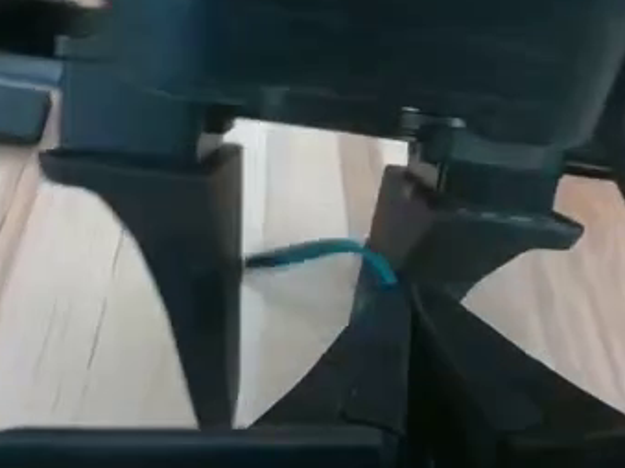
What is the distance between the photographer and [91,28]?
0.12 metres

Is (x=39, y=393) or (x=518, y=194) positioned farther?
(x=39, y=393)

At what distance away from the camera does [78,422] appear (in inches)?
6.48

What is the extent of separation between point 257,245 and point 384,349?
4.88 inches

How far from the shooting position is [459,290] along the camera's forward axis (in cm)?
12.5

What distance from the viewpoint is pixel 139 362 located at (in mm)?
175

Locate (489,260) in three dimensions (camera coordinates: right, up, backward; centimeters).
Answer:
(3.4, -0.5, -11.4)

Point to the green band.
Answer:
(373, 264)

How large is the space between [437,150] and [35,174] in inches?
6.18

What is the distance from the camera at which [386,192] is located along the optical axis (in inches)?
5.79

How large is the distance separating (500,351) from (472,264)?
4.1 cm

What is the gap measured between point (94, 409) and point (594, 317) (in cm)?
15.1

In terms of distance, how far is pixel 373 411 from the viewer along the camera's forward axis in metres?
0.06

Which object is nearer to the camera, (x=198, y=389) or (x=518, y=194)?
(x=518, y=194)

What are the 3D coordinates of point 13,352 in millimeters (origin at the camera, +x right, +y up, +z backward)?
(-84, -33, -175)

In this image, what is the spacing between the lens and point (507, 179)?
0.11 meters

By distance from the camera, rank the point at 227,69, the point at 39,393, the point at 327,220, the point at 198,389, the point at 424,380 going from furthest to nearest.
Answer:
the point at 327,220
the point at 39,393
the point at 198,389
the point at 424,380
the point at 227,69

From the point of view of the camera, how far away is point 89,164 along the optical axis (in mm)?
103
